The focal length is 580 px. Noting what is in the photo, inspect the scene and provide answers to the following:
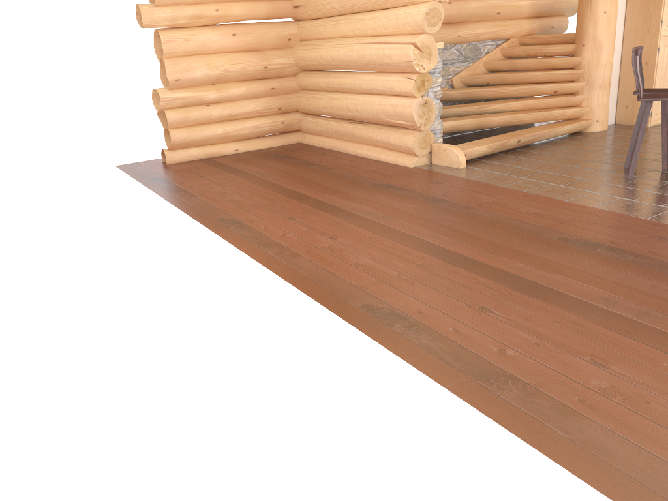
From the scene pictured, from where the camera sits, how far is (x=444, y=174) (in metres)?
7.06

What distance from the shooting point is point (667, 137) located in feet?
20.9

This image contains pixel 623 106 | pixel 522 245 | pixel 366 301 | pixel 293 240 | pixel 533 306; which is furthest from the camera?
pixel 623 106

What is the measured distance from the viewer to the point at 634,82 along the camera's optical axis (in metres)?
9.04

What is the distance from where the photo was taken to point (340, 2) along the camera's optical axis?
816 centimetres

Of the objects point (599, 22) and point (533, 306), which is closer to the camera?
point (533, 306)

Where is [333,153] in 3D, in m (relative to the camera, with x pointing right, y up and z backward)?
(-0.01, 1.48, -8.84)

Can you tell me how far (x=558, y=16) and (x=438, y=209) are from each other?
6.20 m

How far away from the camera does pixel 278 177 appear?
7596 mm

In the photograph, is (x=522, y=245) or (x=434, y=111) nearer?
(x=522, y=245)

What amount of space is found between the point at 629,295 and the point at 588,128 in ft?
19.9

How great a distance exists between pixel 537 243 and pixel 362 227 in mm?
1551

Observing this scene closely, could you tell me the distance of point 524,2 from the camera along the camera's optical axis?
9.35 m

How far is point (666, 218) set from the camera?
498cm

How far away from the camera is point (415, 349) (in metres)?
3.24

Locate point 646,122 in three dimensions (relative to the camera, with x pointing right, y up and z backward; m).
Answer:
(3.24, 1.33, -6.01)

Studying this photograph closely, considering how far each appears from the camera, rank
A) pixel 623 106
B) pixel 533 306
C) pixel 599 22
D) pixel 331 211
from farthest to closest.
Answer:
pixel 623 106
pixel 599 22
pixel 331 211
pixel 533 306

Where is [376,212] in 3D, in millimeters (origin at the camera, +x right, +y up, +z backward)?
(419, 374, -5766)

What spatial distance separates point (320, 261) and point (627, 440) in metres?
2.67

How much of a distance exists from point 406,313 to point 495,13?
7123 mm

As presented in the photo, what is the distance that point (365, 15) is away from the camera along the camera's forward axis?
311 inches

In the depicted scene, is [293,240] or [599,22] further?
[599,22]

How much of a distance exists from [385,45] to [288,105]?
276 centimetres
